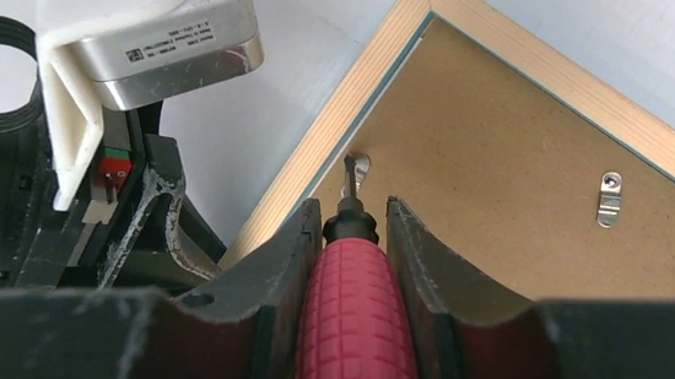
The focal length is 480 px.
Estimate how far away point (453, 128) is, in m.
0.21
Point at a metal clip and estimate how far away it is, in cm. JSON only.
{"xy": [610, 201], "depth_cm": 19.5}
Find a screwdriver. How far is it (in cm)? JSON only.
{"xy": [356, 374], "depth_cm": 7.7}
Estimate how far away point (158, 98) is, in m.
0.12
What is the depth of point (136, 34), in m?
0.10
